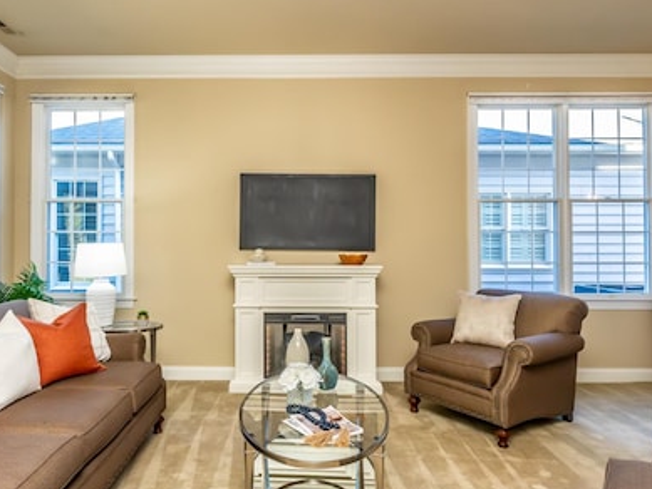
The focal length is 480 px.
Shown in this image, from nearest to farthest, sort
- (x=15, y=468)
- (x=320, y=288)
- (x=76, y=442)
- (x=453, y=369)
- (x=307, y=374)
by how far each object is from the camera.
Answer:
(x=15, y=468), (x=76, y=442), (x=307, y=374), (x=453, y=369), (x=320, y=288)

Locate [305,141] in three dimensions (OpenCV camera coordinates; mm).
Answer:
(-197, -920, 4366)

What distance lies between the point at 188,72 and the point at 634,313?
14.9ft

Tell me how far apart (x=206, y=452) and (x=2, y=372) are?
120 centimetres

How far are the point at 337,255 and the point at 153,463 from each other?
92.4 inches

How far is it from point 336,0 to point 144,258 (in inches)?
103

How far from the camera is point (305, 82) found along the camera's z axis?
4.37 meters

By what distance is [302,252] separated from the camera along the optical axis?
169 inches

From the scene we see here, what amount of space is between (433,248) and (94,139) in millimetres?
3245

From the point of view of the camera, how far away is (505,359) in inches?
122

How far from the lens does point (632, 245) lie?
4632 millimetres

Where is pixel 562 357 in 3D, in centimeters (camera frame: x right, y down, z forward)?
(156, 76, 330)

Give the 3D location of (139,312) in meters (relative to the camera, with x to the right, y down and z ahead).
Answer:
(-1.62, 0.59, 4.01)

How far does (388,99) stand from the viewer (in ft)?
14.5

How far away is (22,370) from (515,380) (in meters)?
2.76

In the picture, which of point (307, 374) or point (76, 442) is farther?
point (307, 374)

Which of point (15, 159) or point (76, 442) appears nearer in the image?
point (76, 442)

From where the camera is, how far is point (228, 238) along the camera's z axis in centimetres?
427

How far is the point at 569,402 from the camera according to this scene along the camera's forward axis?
338 cm

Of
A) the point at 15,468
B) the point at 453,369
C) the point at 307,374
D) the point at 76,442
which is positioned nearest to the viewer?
the point at 15,468

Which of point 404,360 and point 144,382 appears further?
point 404,360

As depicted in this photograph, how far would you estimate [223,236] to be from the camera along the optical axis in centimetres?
427

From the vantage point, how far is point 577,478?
257 cm
